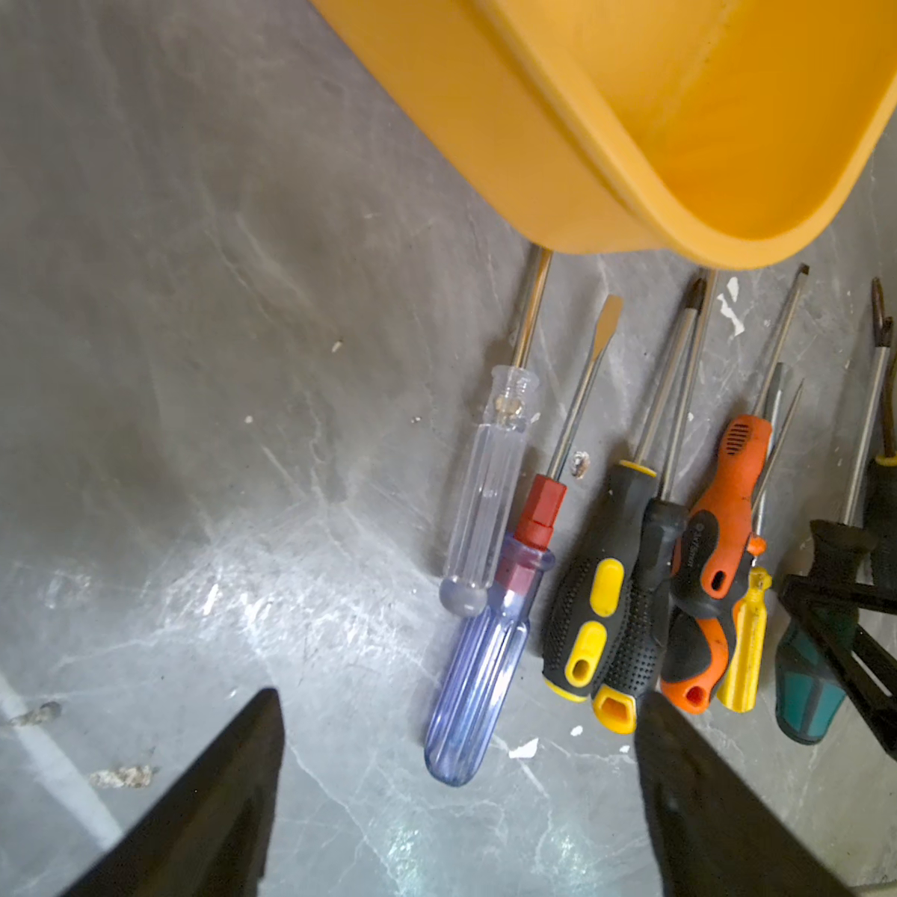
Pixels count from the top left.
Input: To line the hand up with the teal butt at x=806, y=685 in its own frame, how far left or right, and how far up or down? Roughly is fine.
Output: 18 cm right, 14 cm down
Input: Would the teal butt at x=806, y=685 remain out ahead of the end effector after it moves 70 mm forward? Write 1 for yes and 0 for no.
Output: 1
